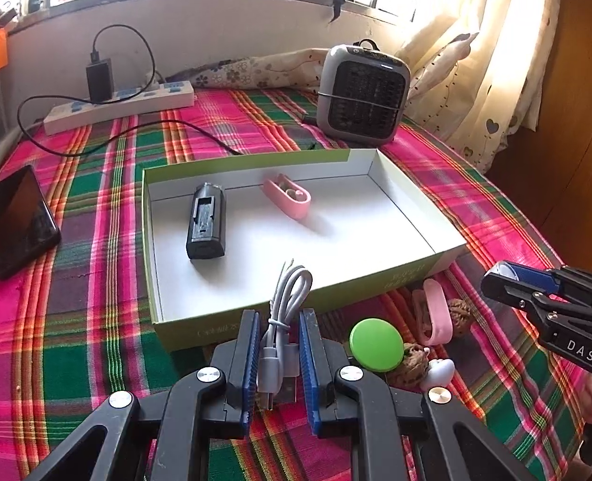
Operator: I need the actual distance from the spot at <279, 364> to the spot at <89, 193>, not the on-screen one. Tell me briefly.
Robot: That's roughly 0.253 metres.
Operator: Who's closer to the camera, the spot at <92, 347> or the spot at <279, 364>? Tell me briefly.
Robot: The closer one is the spot at <279, 364>.
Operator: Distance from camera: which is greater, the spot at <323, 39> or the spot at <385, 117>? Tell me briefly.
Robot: Looks like the spot at <323, 39>.
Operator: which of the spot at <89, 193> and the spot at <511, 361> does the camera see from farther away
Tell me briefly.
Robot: It's the spot at <89, 193>.
